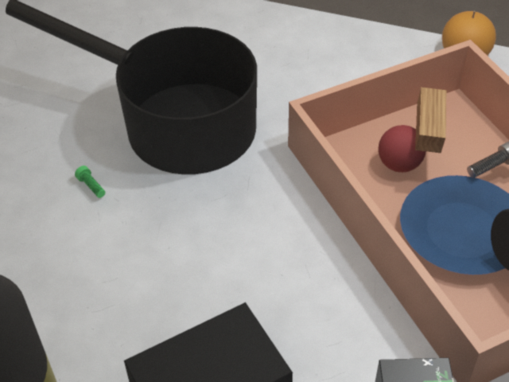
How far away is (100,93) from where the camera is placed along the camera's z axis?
3.691 feet

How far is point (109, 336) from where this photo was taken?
2.870ft

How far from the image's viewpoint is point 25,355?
24.54 inches

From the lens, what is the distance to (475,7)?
274.3cm

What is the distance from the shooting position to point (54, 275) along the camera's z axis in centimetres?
92.7

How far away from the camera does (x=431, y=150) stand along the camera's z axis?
968mm

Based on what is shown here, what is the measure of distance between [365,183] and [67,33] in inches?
16.19

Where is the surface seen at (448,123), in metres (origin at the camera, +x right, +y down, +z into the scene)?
(0.247, -0.086, 1.073)

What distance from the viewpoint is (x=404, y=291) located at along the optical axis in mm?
877

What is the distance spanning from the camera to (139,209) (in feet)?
3.244

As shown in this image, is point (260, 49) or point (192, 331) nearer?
point (192, 331)

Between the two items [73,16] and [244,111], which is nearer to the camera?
[244,111]

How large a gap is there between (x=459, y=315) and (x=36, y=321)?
1.424ft

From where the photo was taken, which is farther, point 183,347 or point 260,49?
point 260,49

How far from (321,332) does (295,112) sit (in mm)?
267

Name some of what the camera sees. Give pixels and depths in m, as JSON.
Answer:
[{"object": "bolt", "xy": [490, 161], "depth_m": 0.982}, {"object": "block", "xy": [431, 120], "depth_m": 0.963}]

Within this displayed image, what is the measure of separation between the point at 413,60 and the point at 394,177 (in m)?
0.152

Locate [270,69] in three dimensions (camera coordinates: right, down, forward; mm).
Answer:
(22, -166, 1152)
